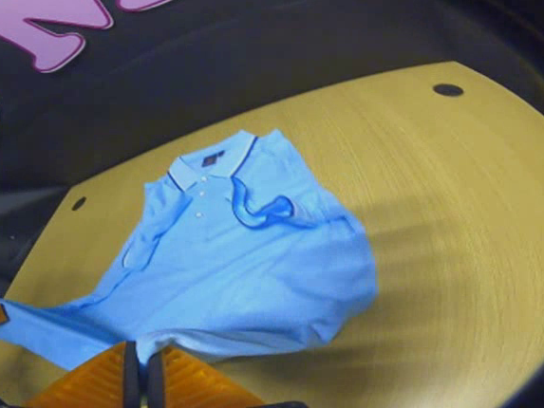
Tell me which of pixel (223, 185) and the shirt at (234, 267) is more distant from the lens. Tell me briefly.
Pixel (223, 185) is the more distant one.

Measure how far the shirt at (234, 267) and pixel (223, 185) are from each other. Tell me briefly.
Just about 163 millimetres.

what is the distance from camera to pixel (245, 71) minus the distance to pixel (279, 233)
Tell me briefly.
Pixel (245, 71) is 180 millimetres farther back.

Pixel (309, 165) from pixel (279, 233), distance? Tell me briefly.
Roughly 134 millimetres.

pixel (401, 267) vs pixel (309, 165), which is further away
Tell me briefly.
Pixel (309, 165) lies farther out.

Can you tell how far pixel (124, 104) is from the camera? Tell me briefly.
Maybe 517 millimetres.

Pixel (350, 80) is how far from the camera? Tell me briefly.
It's roughly 565 millimetres from the lens.

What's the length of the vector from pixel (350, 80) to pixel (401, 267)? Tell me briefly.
The distance is about 450 millimetres.

